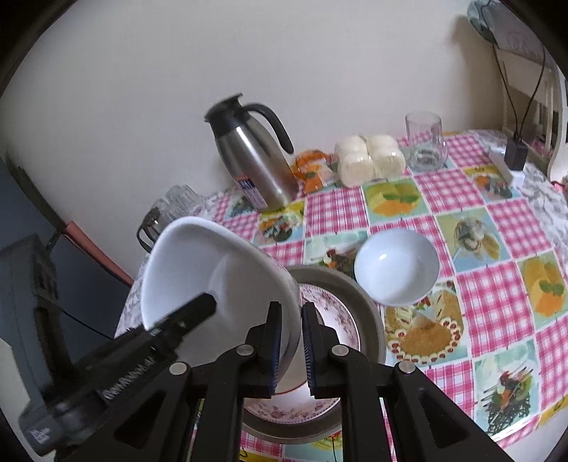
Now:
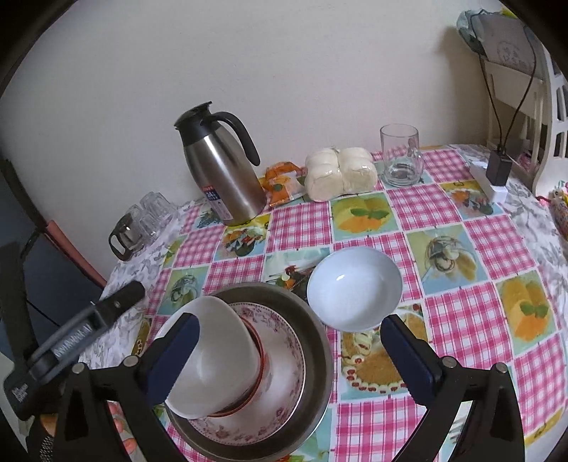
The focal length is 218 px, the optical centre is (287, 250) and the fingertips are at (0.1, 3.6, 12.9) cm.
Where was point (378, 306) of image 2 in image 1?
[418, 282]
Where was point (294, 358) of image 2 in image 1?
[347, 333]
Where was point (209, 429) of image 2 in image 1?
[264, 411]
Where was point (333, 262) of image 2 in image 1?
[375, 243]
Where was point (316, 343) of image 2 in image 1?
[368, 317]
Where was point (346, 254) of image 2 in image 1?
[385, 236]
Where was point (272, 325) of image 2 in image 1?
[322, 304]
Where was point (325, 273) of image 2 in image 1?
[368, 253]
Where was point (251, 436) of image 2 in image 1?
[308, 412]
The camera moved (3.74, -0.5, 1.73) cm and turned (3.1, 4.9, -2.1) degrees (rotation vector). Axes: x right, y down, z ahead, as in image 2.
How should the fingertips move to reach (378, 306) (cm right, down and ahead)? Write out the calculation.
Match in image 1: (418, 282)
Lens distortion: too large to triangulate
Estimated depth ≈ 24.8 cm
Right of the camera ≈ 11.3 cm
Down from the camera ≈ 6.9 cm
Offset = (right, down, depth) − fingertips = (11.3, 6.9, 24.8) − (0.1, 3.6, 12.9) = (11.2, 3.3, 11.9) cm
Between the fingers? no
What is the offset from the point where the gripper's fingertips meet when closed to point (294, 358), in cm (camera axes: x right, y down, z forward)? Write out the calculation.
Match in image 1: (347, 333)
Lens distortion: too large to triangulate
Estimated depth ≈ 21.5 cm
Right of the camera ≈ 0.7 cm
Down from the camera ≈ 11.7 cm
Offset = (right, down, depth) − fingertips = (0.7, 11.7, 21.5) − (0.1, 3.6, 12.9) = (0.6, 8.1, 8.6) cm
Between the fingers? no
